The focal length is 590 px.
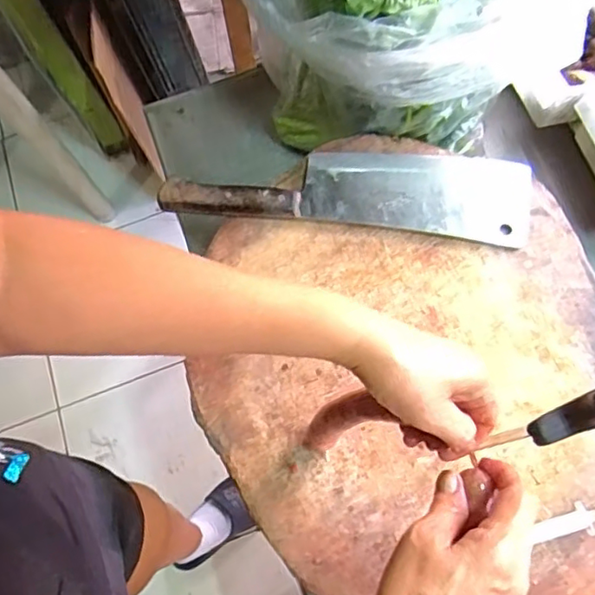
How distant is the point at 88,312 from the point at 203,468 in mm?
986

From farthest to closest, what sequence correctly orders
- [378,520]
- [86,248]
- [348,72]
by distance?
[348,72] → [378,520] → [86,248]

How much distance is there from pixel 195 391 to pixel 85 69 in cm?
90.1

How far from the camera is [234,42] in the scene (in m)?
1.098

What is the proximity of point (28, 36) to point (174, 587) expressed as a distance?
43.93 inches

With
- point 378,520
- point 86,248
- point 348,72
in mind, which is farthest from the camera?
point 348,72

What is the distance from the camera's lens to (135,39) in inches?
48.01

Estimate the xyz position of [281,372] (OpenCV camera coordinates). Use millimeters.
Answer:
(-14, 70, 548)

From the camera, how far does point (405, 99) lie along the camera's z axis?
0.563 m

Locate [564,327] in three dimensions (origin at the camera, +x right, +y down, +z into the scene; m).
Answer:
(0.244, 0.028, 0.544)

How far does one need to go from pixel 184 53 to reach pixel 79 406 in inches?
32.07

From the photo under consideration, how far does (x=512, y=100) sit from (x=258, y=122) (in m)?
0.317

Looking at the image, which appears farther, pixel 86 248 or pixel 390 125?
pixel 390 125

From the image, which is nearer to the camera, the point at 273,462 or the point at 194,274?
the point at 194,274

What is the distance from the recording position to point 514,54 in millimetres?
547

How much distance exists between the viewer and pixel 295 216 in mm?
590

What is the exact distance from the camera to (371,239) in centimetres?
58.8

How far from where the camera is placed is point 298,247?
1.919 feet

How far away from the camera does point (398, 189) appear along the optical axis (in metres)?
0.595

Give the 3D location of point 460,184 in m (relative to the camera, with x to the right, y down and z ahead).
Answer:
(0.163, -0.113, 0.595)

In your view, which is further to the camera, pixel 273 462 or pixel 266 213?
pixel 266 213

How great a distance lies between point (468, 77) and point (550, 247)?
178mm

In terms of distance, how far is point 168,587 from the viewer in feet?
3.858
